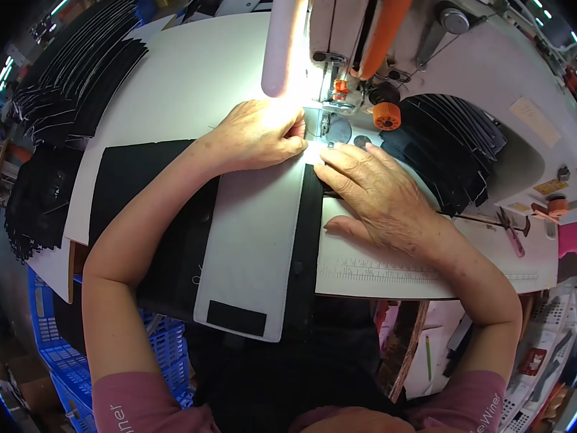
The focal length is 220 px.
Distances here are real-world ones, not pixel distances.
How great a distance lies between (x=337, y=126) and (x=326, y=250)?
156mm

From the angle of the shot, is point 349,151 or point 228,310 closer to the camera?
point 228,310

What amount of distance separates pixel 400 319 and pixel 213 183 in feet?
1.90

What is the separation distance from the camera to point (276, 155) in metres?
0.20

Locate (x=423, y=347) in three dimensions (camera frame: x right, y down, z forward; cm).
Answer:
(39.7, 38.6, 48.2)

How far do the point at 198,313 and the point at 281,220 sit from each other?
13.2 cm

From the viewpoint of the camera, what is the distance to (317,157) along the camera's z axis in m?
0.25

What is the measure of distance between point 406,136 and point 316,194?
0.438 feet

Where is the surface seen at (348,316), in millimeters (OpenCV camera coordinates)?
(115, 190, 385)

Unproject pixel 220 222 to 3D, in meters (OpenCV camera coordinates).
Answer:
(-0.072, 0.006, 0.225)

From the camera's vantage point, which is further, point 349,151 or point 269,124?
point 349,151

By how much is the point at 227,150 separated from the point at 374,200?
0.462 ft

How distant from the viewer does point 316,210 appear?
0.23 metres

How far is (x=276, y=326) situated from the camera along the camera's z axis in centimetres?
20.0

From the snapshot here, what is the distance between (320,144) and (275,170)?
0.07 metres

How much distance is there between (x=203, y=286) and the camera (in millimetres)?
209

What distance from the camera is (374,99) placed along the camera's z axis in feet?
0.45

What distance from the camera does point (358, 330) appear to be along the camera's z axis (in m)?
0.38

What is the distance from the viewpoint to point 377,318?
0.73 meters

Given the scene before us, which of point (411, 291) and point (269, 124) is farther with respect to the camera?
point (411, 291)

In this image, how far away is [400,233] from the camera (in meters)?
0.20
